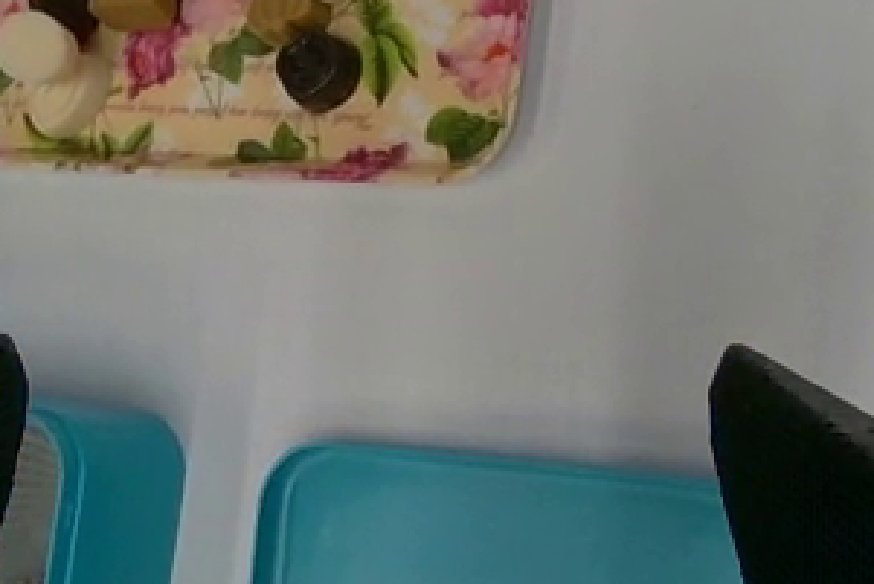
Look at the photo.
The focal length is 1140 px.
Query: To check whether a tray fits between them, you run a ruler from the tan candy at [137, 1] toward the dark brown candy at [317, 68]. Which way in the picture does it point, left or right?
Result: right
Query: In standard pixel coordinates, does the dark brown candy at [317, 68] have a larger x-coordinate than the tan candy at [137, 1]?
Result: yes
